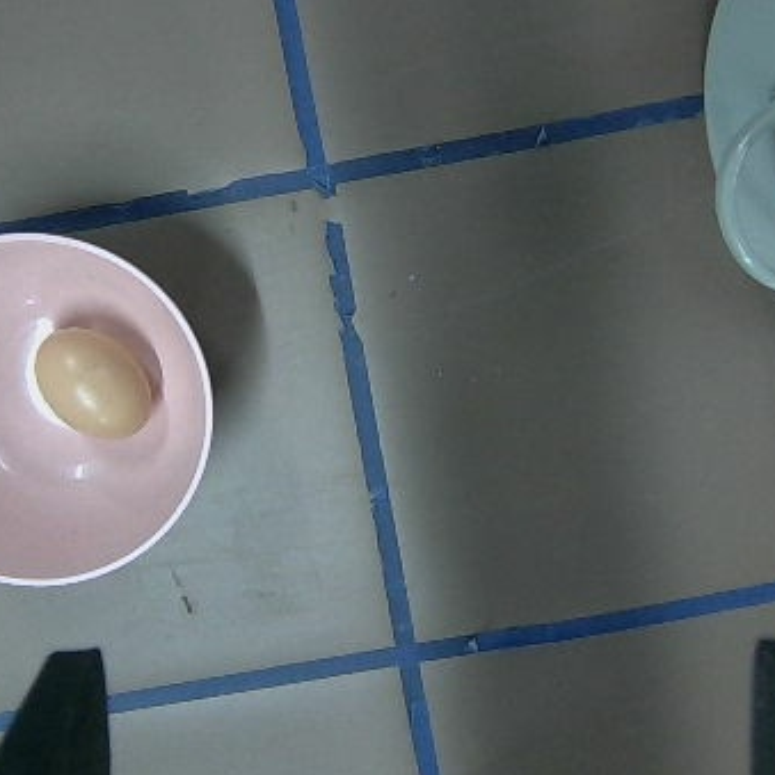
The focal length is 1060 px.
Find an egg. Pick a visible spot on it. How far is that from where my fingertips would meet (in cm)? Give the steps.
Where the fingertips would meet: pixel (421, 673), depth ≈ 16.0 cm
Egg: pixel (92, 380), depth ≈ 46.6 cm
Ahead = object depth − fingertip depth = 46.6 − 16.0 = 30.6 cm
Right of the fingertips ≈ -12.2 cm
Down from the fingertips ≈ -1.8 cm
Total distance = √(ahead² + right² + down²) = √(30.6² + (-12.2)² + (-1.8)²) = 33.0 cm
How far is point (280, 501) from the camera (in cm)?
51.1
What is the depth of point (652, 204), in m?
0.492
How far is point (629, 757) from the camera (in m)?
0.524
